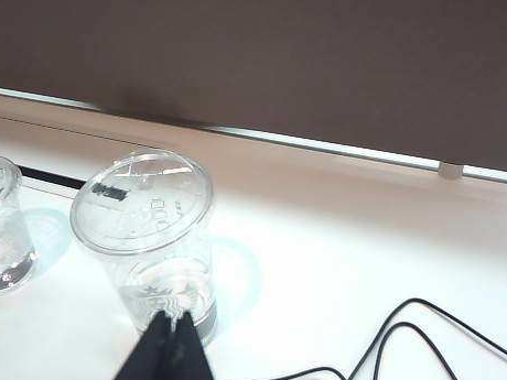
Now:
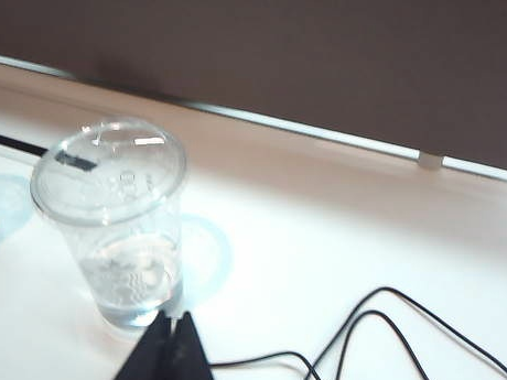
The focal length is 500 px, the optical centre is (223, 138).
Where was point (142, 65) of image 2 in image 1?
[163, 95]
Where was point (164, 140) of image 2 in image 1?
[191, 169]
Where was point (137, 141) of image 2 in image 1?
[165, 171]
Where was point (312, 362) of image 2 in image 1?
[347, 377]
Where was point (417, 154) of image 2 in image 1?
[436, 164]
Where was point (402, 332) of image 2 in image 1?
[433, 341]
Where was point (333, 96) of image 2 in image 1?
[349, 113]
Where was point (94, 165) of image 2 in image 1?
[127, 195]
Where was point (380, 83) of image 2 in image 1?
[395, 98]
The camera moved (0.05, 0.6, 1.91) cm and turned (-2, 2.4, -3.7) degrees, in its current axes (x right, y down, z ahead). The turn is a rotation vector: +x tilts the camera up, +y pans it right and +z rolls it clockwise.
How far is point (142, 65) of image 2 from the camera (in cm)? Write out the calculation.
In image 1: (163, 95)
Lens distortion: small
Corrected for the turn = (163, 95) rotated by (2, -2.4, 3.7) degrees = (145, 73)
Shift in y = 73 - 65 = 8 px, too small to triangulate
Depth ~ 58.5 cm
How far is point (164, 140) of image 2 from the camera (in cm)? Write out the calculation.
In image 1: (191, 169)
Lens distortion: small
Corrected for the turn = (191, 169) rotated by (2, -2.4, 3.7) degrees = (169, 149)
Shift in y = 149 - 140 = 9 px, too small to triangulate
Depth ~ 32.7 cm
